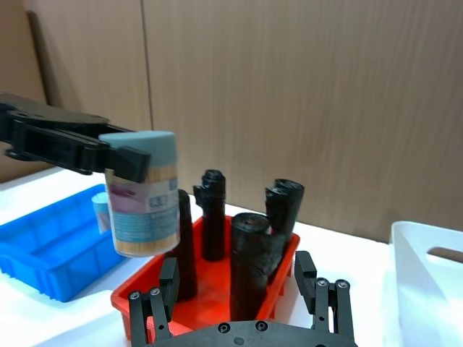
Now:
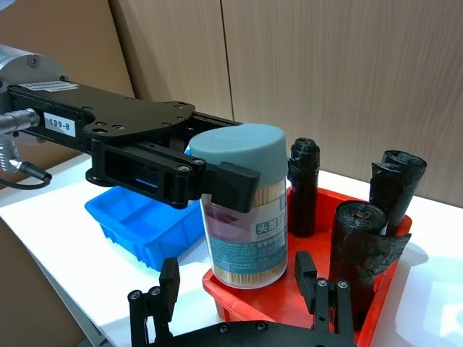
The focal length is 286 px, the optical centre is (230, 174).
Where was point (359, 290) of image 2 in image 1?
[254, 292]
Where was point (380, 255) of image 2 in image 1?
[265, 253]
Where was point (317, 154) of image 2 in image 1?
[224, 182]
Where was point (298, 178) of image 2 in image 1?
[207, 203]
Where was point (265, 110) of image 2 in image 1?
[184, 151]
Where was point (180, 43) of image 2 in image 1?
[107, 86]
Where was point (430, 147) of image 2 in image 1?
[315, 183]
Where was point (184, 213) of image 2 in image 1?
[97, 239]
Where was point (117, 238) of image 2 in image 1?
[16, 271]
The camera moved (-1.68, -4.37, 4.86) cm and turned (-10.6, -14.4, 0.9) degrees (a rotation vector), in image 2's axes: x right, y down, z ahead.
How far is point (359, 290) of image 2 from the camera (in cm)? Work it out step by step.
In image 1: (254, 292)
Lens distortion: small
Without the rotation = (254, 292) rotated by (10.6, 14.4, -0.9) degrees = (328, 237)
Shift in y = 237 − 290 = -53 px
Pixels from centre = 237 − 174 = 63 px
Depth = (focal length × move down − pixels from centre × move ahead) ÷ shift = (286 × (-4.37) − 63 × 4.86) ÷ (-53) = (-1249.82 − 306.18) ÷ (-53) = -1556 ÷ (-53) = 29.4 cm
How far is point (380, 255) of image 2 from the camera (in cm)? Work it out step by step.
In image 1: (265, 253)
Lens distortion: small
Without the rotation = (265, 253) rotated by (10.6, 14.4, -0.9) degrees = (340, 200)
Shift in y = 200 − 255 = -55 px
Pixels from centre = 200 − 174 = 26 px
Depth = (focal length × move down − pixels from centre × move ahead) ÷ shift = (286 × (-4.37) − 26 × 4.86) ÷ (-55) = (-1249.82 − 126.36) ÷ (-55) = -1376.18 ÷ (-55) = 25.0 cm
